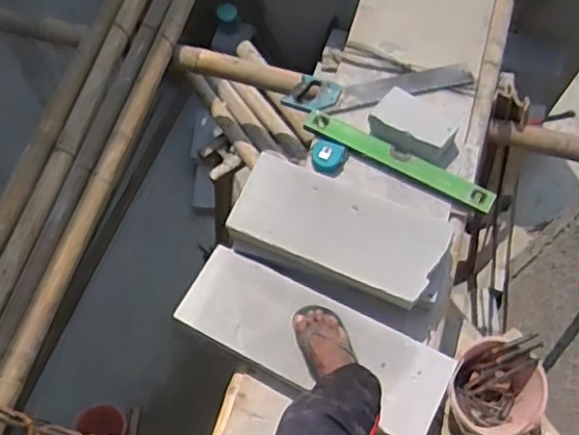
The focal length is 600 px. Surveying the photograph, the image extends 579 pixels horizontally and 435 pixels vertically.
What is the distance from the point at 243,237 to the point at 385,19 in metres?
0.756

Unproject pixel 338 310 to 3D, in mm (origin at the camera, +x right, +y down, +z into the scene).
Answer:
(108, 206, 1331)

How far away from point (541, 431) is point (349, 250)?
0.732m

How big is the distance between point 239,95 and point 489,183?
873mm

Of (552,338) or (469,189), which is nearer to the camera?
(469,189)

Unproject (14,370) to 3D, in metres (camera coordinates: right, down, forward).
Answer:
(-0.616, 0.343, 1.346)

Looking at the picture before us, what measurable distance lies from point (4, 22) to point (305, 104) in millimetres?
1082

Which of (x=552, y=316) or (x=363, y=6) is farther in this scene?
(x=552, y=316)

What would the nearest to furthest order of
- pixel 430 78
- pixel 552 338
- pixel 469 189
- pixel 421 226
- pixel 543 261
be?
pixel 421 226
pixel 469 189
pixel 430 78
pixel 552 338
pixel 543 261

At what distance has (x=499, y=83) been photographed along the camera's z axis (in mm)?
1592

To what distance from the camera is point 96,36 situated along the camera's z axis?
1717 mm

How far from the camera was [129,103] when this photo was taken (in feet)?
5.447

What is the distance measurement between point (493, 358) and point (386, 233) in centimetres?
47.9

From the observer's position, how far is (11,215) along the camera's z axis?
1516mm

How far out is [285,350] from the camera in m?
1.291

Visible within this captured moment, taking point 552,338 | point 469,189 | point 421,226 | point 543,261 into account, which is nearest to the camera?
point 421,226

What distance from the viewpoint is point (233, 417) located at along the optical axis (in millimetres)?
1315

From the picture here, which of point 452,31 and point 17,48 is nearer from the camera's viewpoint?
point 452,31

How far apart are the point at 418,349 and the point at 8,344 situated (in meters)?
0.946

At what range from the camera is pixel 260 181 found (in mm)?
1372

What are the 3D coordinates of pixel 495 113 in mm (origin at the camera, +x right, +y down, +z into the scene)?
(549, -276, 1603)

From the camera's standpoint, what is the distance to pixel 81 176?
1.603m

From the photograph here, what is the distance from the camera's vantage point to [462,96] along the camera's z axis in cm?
156.5
